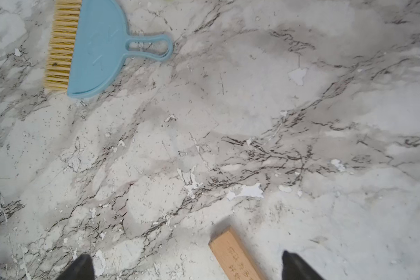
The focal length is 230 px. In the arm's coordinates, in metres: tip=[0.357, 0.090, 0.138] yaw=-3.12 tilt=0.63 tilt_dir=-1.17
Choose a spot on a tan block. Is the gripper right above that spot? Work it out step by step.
Tan block: at (246, 278)
Where the gripper would land: (218, 210)
Gap right in the image ≈ 0.025 m
Gap up in the image ≈ -0.051 m
Image right, in the arm's axes = (cos(yaw), sin(yaw)) = (cos(-3.12), sin(-3.12)) = (-1.000, -0.022)
Image up, in the arm's axes = (-sin(yaw), cos(yaw)) = (0.022, -1.000)
Move = gap right × image right + gap up × image up = 0.025 × (-1.000, -0.022) + (-0.051) × (0.022, -1.000) = (-0.026, 0.050) m
Target = tip + move = (0.357, 0.090) + (-0.026, 0.050) = (0.331, 0.140) m
Distance to move = √((-0.026)² + 0.050²) = 0.056 m
Lined up (within 0.02 m)? 0.056 ≥ 0.02, so no
